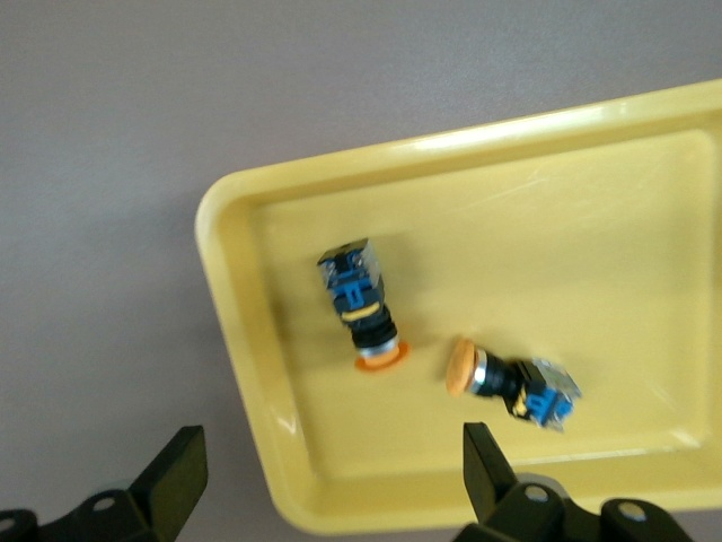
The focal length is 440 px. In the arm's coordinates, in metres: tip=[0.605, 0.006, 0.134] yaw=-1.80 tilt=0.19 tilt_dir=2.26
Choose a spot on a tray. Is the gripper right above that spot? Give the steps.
Tray: pixel (587, 226)
Going straight down, the gripper lands at: (363, 326)
Error right in the image ≈ 0.137 m
Error up in the image ≈ 0.056 m
Image right, in the arm's axes = (cos(yaw), sin(yaw)) = (cos(-1.80), sin(-1.80)) = (-0.227, -0.974)
Image up, in the arm's axes = (-sin(yaw), cos(yaw)) = (0.974, -0.227)
Move = error right * image right + error up * image up = 0.137 * (-0.227, -0.974) + 0.056 * (0.974, -0.227) = (0.023, -0.146) m
Target = tip + move = (0.605, 0.006) + (0.023, -0.146) = (0.628, -0.140) m
Distance to move = sqrt(0.023^2 + (-0.146)^2) = 0.148 m
Lined up (within 0.02 m)? 0.148 >= 0.02, so no
